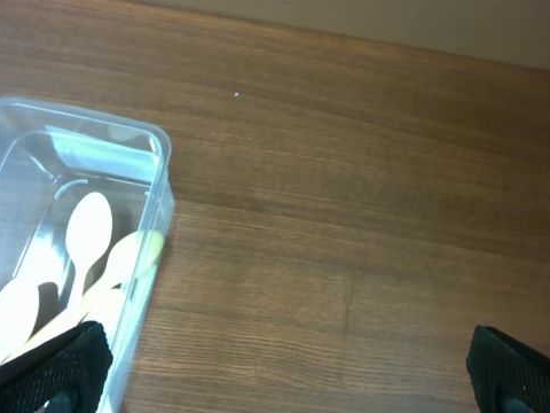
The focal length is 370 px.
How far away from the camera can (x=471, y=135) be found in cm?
41.9

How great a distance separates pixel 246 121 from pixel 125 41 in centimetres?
16.5

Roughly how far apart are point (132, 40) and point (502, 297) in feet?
1.55

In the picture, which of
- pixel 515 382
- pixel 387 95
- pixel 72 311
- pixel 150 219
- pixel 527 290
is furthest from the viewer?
pixel 387 95

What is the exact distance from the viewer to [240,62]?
42.0 centimetres

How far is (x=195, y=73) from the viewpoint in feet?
1.34

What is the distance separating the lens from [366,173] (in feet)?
1.27

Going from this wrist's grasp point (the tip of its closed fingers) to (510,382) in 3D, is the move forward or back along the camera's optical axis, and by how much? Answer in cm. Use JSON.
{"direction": "back", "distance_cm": 1.9}

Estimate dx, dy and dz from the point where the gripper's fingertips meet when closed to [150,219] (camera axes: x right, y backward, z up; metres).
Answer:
(-0.087, -0.158, 0.026)

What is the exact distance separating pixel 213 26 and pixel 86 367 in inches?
16.79

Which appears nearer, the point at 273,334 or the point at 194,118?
the point at 273,334

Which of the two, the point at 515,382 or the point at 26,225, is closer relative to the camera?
the point at 515,382

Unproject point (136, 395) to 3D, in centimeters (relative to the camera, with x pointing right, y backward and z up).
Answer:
(-11.0, -29.9, -15.0)

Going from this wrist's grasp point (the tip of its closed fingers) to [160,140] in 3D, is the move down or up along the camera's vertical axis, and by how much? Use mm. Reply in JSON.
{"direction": "up", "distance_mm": 81}

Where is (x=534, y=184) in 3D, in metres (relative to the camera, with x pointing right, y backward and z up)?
(0.292, -0.405, 0.025)

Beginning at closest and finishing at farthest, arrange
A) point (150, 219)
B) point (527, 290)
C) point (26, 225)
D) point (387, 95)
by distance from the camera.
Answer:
point (150, 219) → point (26, 225) → point (527, 290) → point (387, 95)

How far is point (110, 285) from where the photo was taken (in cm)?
31.3

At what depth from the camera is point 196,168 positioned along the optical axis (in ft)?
1.22

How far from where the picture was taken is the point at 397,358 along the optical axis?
0.33 m

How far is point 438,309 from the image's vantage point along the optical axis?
0.35 meters

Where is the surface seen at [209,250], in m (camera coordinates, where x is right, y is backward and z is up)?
(-0.060, -0.344, -0.040)

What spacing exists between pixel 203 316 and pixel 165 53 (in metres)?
0.29

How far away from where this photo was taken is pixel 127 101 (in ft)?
1.28

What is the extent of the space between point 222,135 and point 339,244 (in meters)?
0.16

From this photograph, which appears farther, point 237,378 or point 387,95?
point 387,95

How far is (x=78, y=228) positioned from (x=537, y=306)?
1.431 ft

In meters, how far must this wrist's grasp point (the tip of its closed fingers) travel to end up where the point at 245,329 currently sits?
0.24
